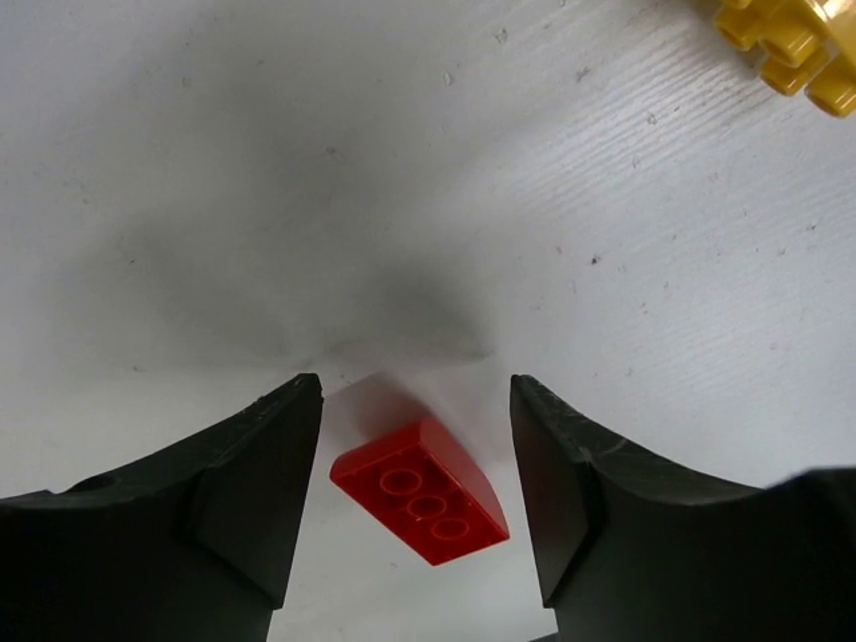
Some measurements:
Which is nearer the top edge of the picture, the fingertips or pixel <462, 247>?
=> Pixel <462, 247>.
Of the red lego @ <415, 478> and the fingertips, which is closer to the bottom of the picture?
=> The red lego @ <415, 478>.
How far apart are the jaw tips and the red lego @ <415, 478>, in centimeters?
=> 3.2 cm.
